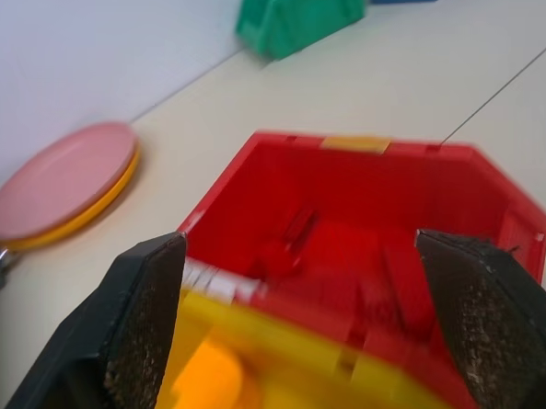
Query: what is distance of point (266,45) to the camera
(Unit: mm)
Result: That's 534 mm.
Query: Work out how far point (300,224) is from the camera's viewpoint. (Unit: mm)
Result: It's 273 mm away.
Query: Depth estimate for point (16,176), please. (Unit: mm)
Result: 484 mm, roughly.
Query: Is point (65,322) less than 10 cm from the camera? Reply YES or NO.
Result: YES
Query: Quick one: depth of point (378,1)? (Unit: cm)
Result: The camera is 57.0 cm from point (378,1).
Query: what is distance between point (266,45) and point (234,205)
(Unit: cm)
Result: 38.0 cm or so.
